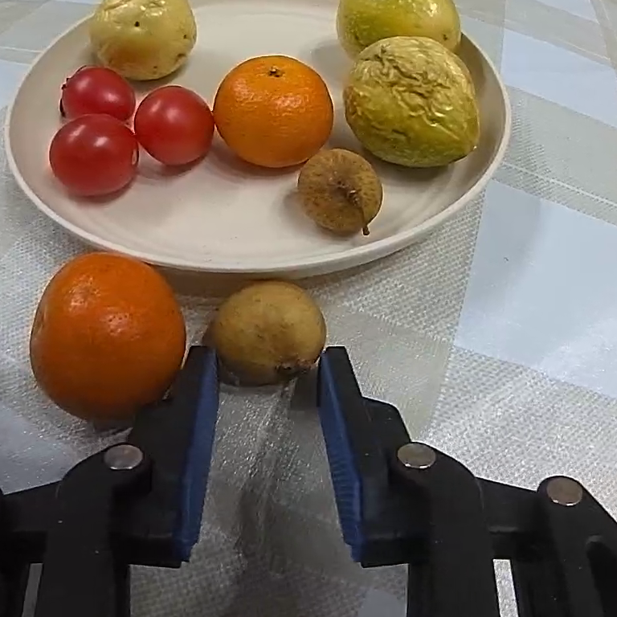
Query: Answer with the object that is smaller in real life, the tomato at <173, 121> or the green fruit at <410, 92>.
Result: the tomato
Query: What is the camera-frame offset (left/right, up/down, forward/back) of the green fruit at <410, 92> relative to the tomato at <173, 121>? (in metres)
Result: 0.094 m to the right, then 0.008 m up, then 0.017 m back
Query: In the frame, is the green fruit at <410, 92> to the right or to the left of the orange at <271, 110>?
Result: right
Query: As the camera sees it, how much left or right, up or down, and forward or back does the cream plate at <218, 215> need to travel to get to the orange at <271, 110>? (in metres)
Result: 0.022 m to the right, then 0.041 m up, then 0.011 m back
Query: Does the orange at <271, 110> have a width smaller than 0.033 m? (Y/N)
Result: N
